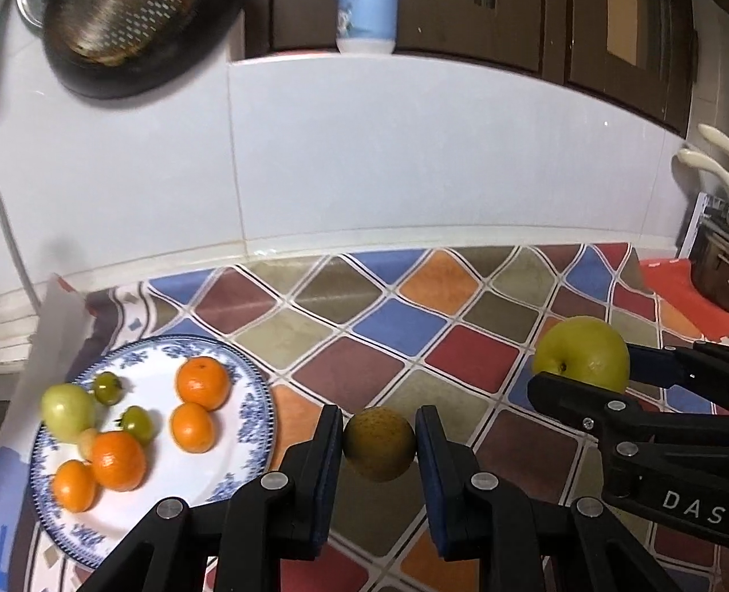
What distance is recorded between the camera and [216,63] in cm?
25.4

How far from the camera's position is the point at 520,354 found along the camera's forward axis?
29.5 centimetres

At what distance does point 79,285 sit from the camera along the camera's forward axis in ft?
1.057

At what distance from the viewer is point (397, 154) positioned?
1.105ft

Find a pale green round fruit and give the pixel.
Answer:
(67, 412)

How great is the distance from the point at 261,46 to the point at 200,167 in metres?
0.154

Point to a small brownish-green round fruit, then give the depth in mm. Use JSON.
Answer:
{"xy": [379, 443], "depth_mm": 105}

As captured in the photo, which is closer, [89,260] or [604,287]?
[89,260]

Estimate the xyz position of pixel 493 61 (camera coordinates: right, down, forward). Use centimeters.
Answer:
(15.7, -30.0, 35.0)

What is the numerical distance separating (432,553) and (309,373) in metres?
0.167

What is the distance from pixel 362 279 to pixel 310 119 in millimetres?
170

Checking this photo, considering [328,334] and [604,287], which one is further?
[604,287]

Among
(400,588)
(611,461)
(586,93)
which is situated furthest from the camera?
(586,93)

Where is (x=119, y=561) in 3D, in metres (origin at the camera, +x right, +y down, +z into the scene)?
(-0.050, 0.050, 0.041)

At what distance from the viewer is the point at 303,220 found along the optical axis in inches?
14.08

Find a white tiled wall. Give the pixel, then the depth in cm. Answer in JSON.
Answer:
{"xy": [440, 165], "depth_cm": 35.0}

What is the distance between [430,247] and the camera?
1.228 ft

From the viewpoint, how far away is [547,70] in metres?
0.358

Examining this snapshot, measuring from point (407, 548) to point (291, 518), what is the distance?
0.133 metres

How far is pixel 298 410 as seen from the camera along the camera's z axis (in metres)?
0.244
